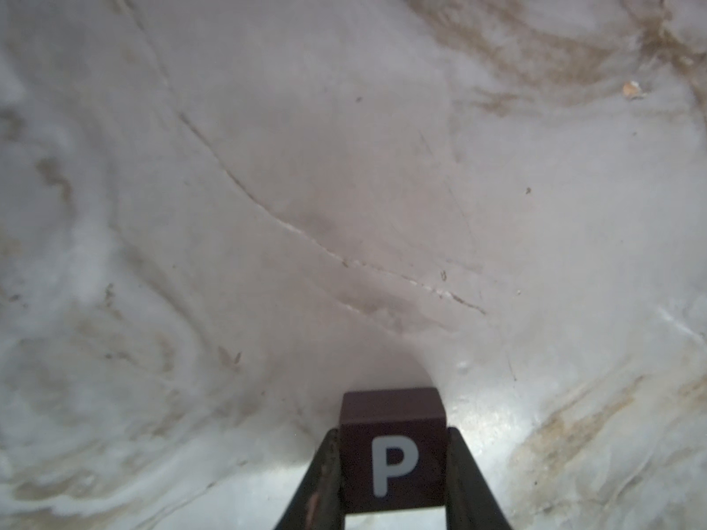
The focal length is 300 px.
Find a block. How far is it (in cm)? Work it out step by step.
Pixel: (392, 422)
Edges: (340, 453), (446, 447)
Apparent size = √((446 − 340)² + (453 − 447)²) = 106 px
Physical size ≈ 2.9 cm
Depth = focal length × physical size / apparent size = 300 × 2.9 / 106 = 8.2 cm
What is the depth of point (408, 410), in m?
0.084
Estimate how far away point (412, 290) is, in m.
0.090
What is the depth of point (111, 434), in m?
0.086
